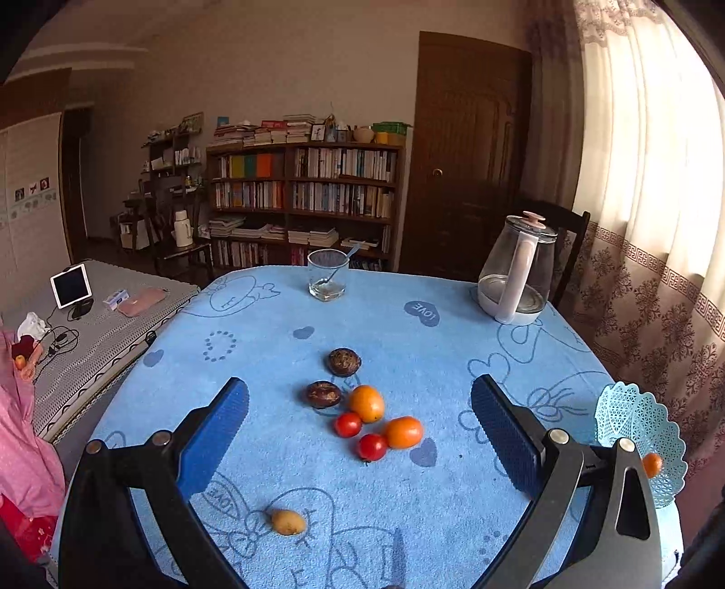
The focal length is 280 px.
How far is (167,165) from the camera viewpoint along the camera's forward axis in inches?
84.26

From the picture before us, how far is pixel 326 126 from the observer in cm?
165.4

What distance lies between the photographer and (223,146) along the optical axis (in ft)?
5.901

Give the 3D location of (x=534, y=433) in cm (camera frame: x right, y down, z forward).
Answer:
(5.3, 4.1, 6.5)

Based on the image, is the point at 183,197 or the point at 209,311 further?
the point at 183,197

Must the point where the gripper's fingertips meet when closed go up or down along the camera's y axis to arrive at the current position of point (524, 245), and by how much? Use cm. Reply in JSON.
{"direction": "up", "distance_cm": 12.1}

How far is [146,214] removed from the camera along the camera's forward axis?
1.535 metres

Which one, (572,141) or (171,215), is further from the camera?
(171,215)

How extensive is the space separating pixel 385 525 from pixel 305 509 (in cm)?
7.2

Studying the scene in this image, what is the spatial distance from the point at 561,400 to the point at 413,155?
187.7cm

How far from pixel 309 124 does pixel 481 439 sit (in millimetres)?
2015

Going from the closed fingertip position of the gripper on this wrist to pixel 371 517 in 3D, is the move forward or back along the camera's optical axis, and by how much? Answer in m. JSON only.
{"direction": "forward", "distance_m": 0.060}

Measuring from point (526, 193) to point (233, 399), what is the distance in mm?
1876

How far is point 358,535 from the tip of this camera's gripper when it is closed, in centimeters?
17.3

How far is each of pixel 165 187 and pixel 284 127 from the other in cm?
100.1

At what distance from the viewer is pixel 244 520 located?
169 millimetres

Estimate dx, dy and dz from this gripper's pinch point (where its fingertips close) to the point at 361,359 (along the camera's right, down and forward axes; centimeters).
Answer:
(0.2, 4.8, 24.3)

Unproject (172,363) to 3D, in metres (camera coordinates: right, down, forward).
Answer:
(-0.253, 0.088, 0.308)

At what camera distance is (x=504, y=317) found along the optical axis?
0.433 m

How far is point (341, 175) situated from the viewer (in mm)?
1801

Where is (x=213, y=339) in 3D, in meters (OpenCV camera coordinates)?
(-0.214, 0.059, 0.366)

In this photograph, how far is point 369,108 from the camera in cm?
164.1

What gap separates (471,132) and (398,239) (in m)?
0.987

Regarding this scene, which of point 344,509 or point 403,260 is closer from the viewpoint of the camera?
point 344,509

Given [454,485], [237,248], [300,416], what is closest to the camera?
[454,485]

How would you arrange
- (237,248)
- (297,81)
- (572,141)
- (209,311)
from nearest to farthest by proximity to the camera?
(209,311) → (572,141) → (297,81) → (237,248)

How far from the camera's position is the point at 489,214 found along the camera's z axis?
5.993 feet
